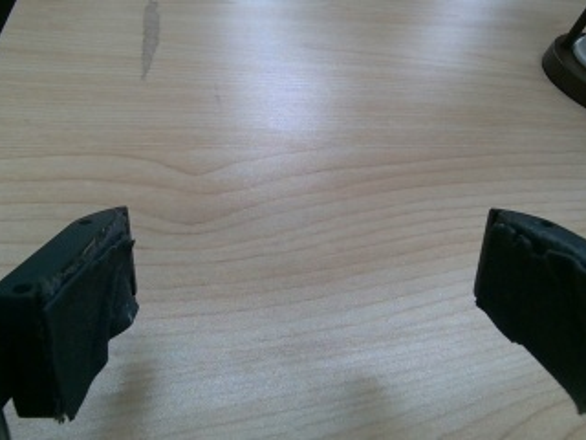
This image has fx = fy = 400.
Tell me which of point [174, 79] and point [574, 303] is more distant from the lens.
point [174, 79]
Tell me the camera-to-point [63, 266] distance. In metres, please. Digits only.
0.063
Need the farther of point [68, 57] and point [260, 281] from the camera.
point [68, 57]
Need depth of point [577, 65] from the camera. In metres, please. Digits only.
0.263
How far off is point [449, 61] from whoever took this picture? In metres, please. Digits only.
0.261
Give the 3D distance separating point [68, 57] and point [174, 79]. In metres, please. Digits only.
0.054
